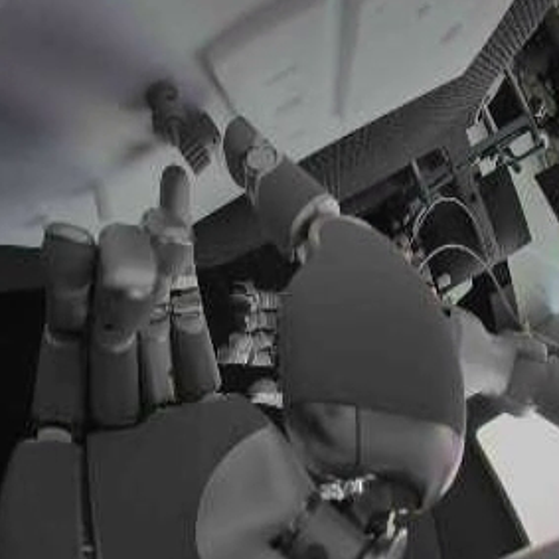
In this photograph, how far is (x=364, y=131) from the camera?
260 mm

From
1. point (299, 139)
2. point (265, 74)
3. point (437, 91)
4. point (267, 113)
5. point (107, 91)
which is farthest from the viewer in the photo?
point (437, 91)

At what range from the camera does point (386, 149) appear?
0.36 m

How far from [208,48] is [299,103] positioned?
0.236ft

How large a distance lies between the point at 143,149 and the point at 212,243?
0.30m

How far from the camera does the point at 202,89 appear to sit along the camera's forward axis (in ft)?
0.33

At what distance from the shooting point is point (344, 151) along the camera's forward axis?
0.963 ft

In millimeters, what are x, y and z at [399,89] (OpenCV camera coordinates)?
(105, -119, 188)

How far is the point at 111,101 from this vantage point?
0.259 ft

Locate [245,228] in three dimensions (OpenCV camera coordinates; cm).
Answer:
(-5.3, -6.6, 42.0)

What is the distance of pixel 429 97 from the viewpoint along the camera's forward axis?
24.8 centimetres

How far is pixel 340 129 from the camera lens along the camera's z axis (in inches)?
8.39

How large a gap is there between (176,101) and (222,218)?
8.93 inches

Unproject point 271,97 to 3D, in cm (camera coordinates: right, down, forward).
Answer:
(-0.2, -7.4, 12.3)

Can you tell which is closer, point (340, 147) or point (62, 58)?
point (62, 58)

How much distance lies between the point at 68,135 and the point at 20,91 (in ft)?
0.10

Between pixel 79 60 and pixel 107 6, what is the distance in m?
0.02

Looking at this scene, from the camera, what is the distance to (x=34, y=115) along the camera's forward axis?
0.196 ft

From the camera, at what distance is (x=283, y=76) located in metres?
0.11

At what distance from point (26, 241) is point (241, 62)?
166 mm

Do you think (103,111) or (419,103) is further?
(419,103)

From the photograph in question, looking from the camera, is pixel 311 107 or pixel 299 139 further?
pixel 299 139

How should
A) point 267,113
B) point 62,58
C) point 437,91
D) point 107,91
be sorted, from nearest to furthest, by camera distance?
point 62,58 < point 107,91 < point 267,113 < point 437,91
